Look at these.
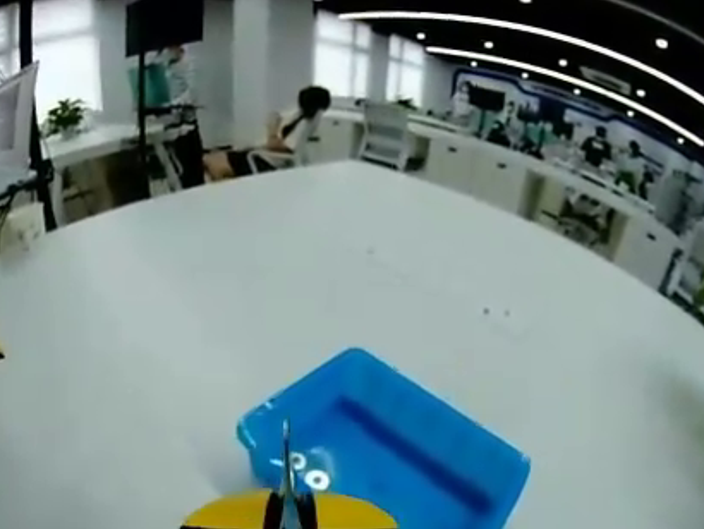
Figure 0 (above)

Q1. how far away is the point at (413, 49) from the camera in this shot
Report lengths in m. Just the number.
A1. 5.81

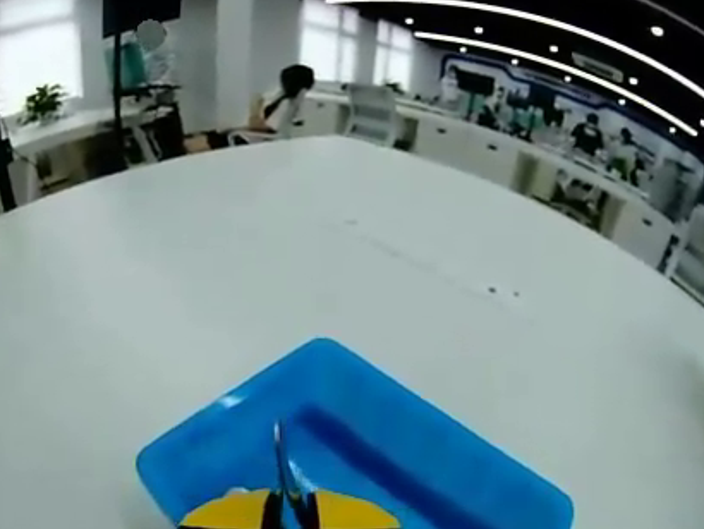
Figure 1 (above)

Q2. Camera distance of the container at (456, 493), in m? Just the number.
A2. 0.16

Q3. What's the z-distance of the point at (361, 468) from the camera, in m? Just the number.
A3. 0.18

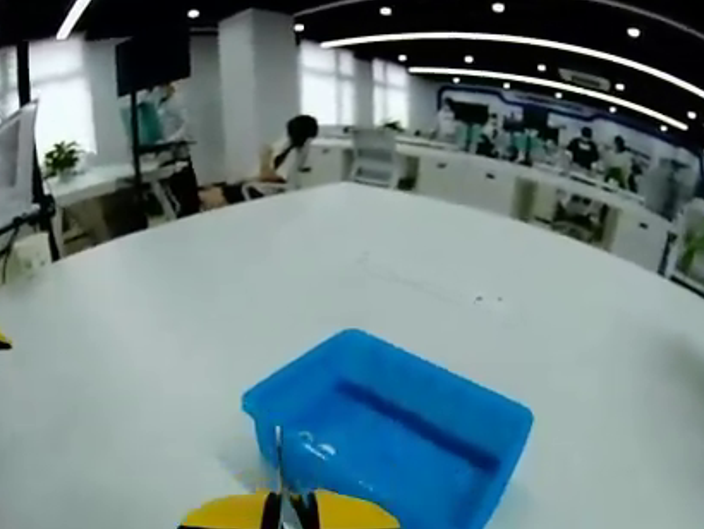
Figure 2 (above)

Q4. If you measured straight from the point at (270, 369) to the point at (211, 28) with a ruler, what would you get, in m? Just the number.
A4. 5.25

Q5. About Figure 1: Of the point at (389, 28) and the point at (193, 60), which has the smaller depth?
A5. point at (193, 60)

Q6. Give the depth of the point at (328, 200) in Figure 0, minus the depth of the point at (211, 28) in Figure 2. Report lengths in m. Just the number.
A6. -3.17

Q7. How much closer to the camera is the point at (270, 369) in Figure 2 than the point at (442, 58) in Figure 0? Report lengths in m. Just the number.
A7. 5.49

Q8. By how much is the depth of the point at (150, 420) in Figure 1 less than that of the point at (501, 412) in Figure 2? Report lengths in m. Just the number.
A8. 0.04

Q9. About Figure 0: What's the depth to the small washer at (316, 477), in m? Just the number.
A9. 0.22

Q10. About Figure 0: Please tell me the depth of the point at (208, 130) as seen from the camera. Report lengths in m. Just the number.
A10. 4.38

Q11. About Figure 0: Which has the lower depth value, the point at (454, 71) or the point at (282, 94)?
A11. point at (282, 94)

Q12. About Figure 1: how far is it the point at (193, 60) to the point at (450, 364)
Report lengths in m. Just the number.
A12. 4.94

